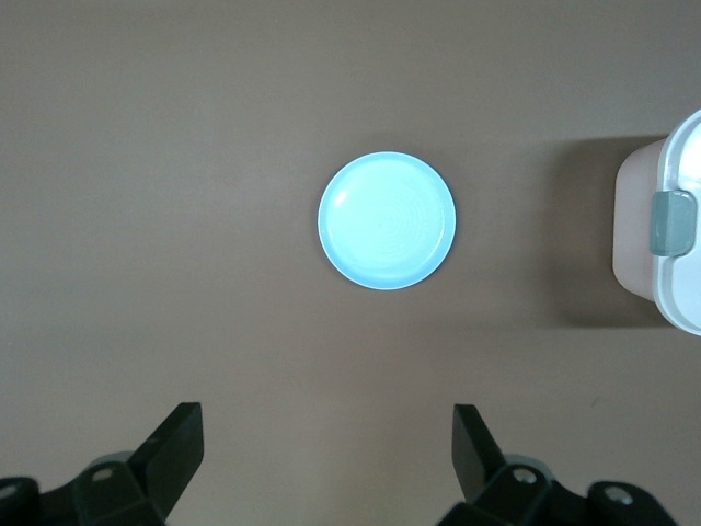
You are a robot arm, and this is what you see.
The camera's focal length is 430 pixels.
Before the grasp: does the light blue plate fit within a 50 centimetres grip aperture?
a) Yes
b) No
a) Yes
